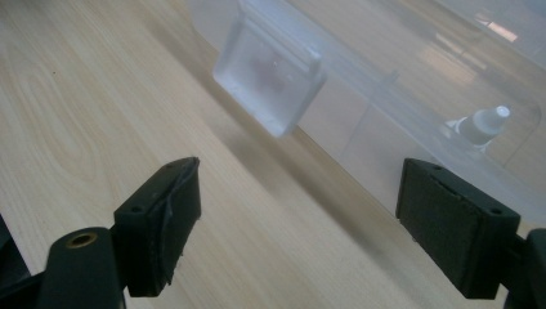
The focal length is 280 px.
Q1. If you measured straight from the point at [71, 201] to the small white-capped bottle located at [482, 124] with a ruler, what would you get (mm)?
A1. 271 millimeters

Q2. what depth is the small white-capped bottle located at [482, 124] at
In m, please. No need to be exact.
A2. 0.15 meters

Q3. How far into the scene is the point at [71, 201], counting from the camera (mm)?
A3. 206 millimeters

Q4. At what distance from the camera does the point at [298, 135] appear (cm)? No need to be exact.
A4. 23 centimeters

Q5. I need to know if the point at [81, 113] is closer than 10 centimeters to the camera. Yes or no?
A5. no

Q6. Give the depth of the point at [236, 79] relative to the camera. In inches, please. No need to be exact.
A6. 7 inches

